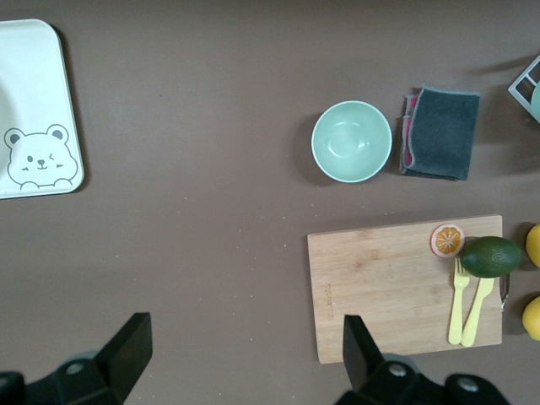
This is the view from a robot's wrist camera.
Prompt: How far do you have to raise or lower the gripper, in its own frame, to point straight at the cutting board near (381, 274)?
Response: 0.106 m down.

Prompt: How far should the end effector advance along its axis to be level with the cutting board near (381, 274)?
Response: Approximately 0.382 m.

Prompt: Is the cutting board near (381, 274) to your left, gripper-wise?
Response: Nope.

